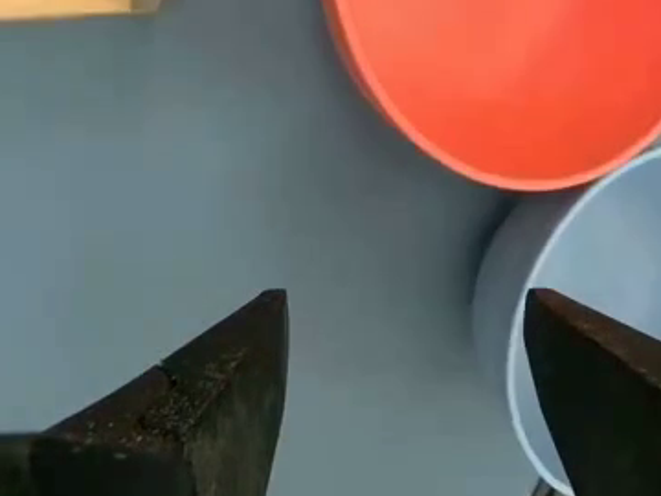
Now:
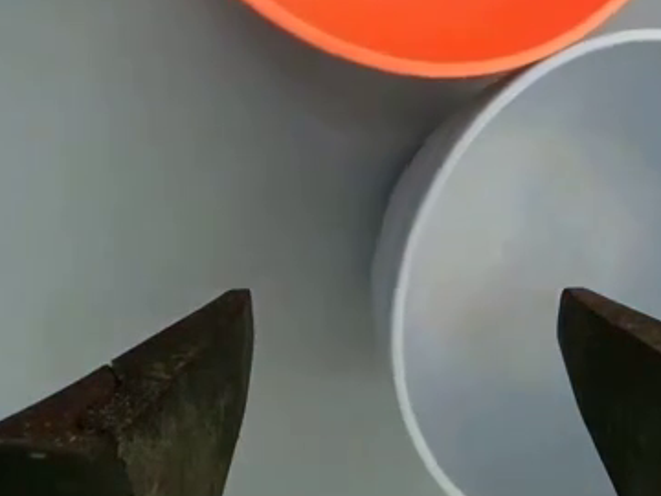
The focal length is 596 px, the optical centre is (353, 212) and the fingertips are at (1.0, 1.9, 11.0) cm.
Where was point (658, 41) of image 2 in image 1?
out of view
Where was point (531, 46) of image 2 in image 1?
[595, 168]
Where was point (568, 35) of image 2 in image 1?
[619, 158]
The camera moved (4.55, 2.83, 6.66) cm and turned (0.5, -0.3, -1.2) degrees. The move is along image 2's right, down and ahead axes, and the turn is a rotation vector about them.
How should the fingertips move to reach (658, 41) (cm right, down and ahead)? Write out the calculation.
Same point in image 1: out of view, so can't triangulate
Depth by eye: about 16.4 cm
Right of the camera = (x - centre x) * depth / focal length = (658 - 353) * 16.4 / 596 = 8.4 cm
Down from the camera = (y - centre y) * depth / focal length = (41 - 212) * 16.4 / 596 = -4.7 cm
Offset = (right, down, depth) - fingertips = (8.4, -4.7, 16.4) - (1.0, 1.9, 11.0) = (7.4, -6.6, 5.4) cm
Between the fingers? no
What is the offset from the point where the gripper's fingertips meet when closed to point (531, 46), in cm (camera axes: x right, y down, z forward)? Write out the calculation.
Same point in image 1: (595, 168)
Lens distortion: small
Corrected for the turn = (595, 168) rotated by (-0.5, 0.3, 1.2) degrees = (599, 178)
Shift in y = 178 - 46 = 132 px
Pixels from centre = 178 - 212 = -34 px
Depth = (focal length * move down - pixels from centre * move ahead) / shift = (596 * 2.83 - (-34) * 6.66) / 132 = (1686.68 - (-226.44)) / 132 = 1913.12 / 132 = 14.5 cm
Right of the camera = (x - centre x) * depth / focal length = (531 - 353) * 14.5 / 596 = 4.3 cm
Down from the camera = (y - centre y) * depth / focal length = (46 - 212) * 14.5 / 596 = -4.0 cm
Offset = (right, down, depth) - fingertips = (4.3, -4.0, 14.5) - (1.0, 1.9, 11.0) = (3.3, -5.9, 3.5) cm
Between the fingers? no
